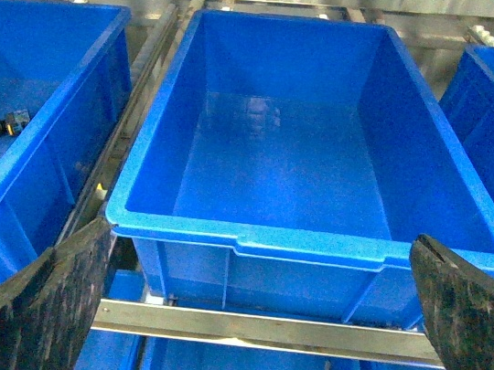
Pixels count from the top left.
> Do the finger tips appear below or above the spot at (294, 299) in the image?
above
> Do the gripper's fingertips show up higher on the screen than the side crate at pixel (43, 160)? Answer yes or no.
no
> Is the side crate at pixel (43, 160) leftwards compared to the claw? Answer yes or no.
yes
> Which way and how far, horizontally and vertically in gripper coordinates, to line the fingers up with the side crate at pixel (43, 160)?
left 219 millimetres / down 146 millimetres
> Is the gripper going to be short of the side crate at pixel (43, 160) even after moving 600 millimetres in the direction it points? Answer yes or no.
no
